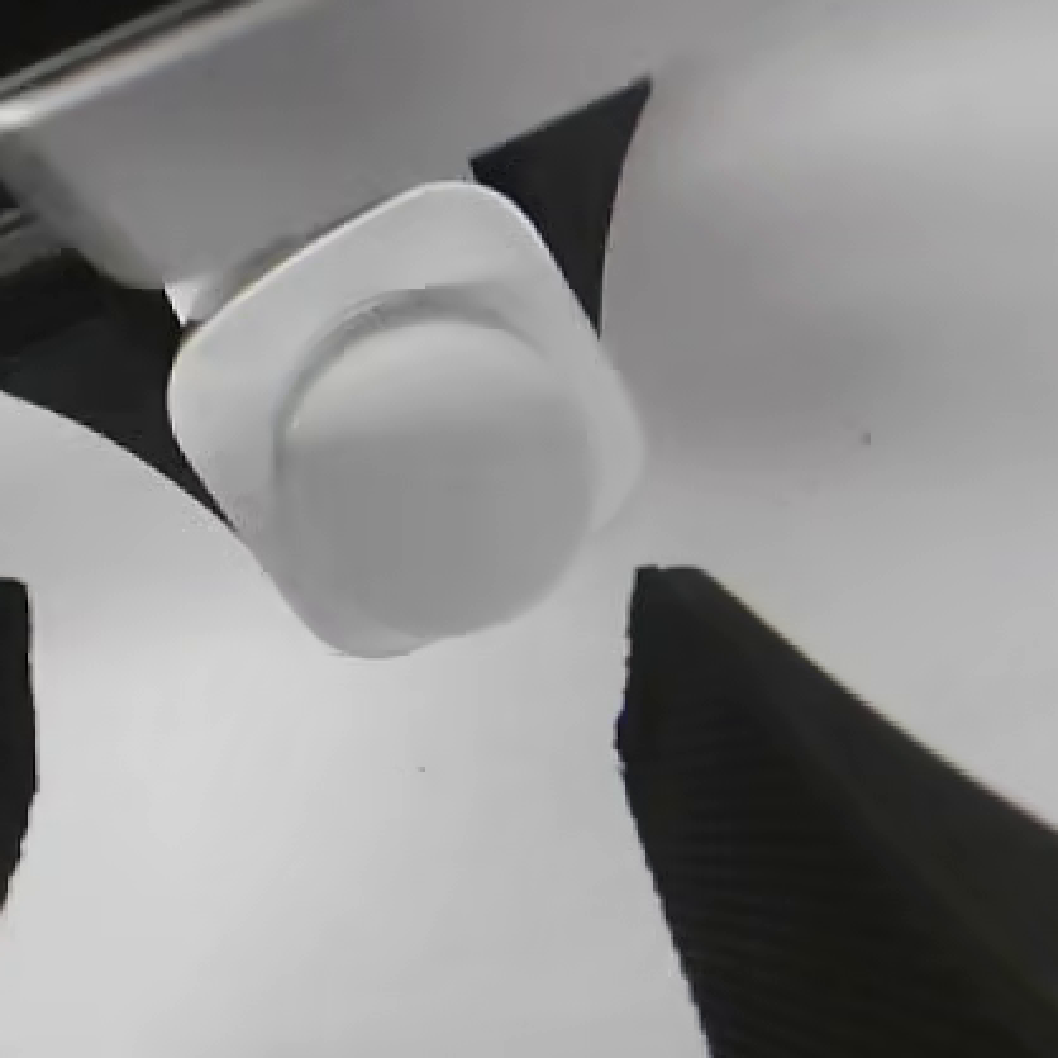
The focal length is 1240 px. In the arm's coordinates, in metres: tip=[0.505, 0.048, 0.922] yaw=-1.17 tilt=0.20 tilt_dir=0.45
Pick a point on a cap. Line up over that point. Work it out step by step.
Cap: at (434, 466)
Where the gripper would land: (335, 549)
Offset right in the picture ~ 0.013 m
Offset up in the picture ~ 0.011 m
Picture right, in the arm's axes = (cos(yaw), sin(yaw)) = (cos(-1.17), sin(-1.17)) = (0.390, -0.921)
Picture up, in the arm's axes = (-sin(yaw), cos(yaw)) = (0.921, 0.390)
Move = offset right * picture right + offset up * picture up = 0.013 * (0.390, -0.921) + 0.011 * (0.921, 0.390) = (0.015, -0.008) m
New position = tip + move = (0.505, 0.048) + (0.015, -0.008) = (0.520, 0.040) m
Distance to move = sqrt(0.015**2 + (-0.008)**2) = 0.017 m
Lined up before moving (within 0.02 m)? 0.017 < 0.02, so yes
